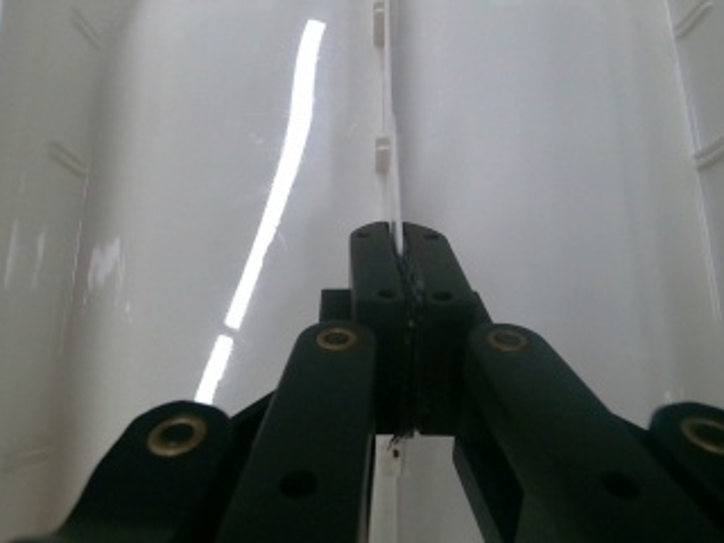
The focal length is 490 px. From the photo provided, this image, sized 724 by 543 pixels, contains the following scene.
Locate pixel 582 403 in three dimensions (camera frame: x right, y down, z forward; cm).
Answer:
(2.9, 1.8, 6.5)

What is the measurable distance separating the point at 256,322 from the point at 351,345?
0.347 ft

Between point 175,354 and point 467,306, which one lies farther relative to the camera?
point 175,354

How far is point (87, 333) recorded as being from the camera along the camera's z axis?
0.587 feet

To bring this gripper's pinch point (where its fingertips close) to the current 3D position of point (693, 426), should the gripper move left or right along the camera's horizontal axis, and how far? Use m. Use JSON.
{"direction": "right", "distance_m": 0.032}

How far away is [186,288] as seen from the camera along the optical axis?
0.181 m

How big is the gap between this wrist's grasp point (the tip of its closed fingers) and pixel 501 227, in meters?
0.079

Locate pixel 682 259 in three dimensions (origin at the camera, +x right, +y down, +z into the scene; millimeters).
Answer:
(113, -4, 172)

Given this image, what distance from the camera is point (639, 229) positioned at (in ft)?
0.576

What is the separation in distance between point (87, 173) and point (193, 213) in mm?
47

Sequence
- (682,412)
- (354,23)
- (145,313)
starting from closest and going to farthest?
1. (682,412)
2. (145,313)
3. (354,23)

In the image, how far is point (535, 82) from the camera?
7.39 inches

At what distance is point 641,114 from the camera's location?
18.4 cm

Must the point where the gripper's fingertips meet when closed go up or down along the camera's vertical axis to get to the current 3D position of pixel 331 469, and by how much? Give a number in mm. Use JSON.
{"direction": "down", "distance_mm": 20}

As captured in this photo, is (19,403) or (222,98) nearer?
(19,403)

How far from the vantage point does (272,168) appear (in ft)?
0.619

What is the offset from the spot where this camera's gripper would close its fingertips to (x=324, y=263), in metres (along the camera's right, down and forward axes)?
(-0.024, -0.005, 0.068)

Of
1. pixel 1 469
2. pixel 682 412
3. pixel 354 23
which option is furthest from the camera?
pixel 354 23

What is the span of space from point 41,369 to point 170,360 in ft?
0.139

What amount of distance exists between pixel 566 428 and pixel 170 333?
0.151 meters

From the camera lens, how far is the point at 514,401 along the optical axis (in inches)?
2.60

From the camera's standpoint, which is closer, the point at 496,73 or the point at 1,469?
the point at 1,469

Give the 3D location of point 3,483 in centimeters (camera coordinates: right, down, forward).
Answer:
(-10.8, 6.4, 14.7)

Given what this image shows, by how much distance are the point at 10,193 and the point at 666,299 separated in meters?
0.224

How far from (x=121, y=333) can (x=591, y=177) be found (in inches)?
7.14

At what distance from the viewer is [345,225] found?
0.599 ft

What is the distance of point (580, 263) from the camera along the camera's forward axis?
173mm
